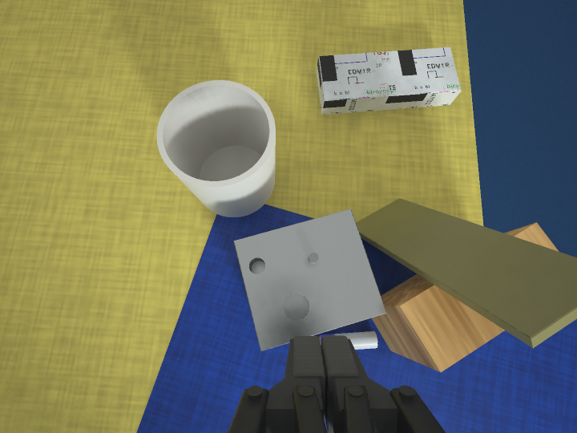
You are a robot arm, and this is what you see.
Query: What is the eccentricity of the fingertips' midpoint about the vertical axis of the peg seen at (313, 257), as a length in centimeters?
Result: 5
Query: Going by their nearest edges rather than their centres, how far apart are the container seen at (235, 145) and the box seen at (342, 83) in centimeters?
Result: 8
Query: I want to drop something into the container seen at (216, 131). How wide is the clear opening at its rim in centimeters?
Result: 8
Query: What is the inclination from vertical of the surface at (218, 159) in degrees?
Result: 90
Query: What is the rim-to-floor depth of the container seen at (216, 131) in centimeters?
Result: 10
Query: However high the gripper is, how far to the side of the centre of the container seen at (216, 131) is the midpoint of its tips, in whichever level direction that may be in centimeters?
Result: 16
